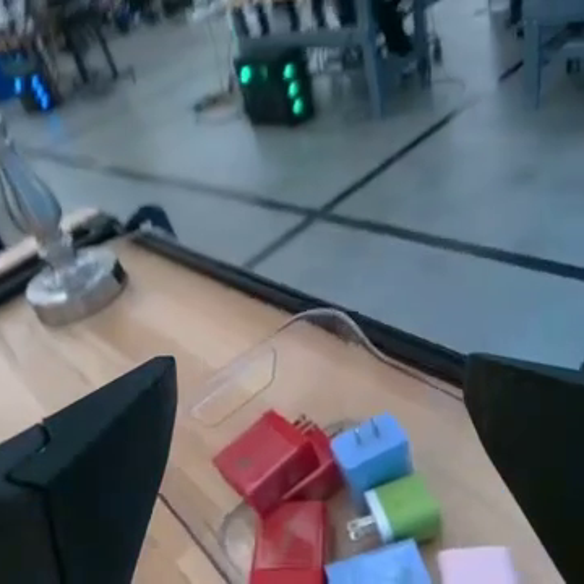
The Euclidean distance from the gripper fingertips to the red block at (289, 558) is 10 inches.
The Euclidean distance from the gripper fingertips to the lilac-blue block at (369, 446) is 10 inches.
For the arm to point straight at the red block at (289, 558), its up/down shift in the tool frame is 8 inches down.
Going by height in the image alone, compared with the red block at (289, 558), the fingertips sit higher.
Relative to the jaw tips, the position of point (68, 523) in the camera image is lower.
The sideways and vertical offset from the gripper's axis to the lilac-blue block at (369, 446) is 2 inches right and 6 inches down.
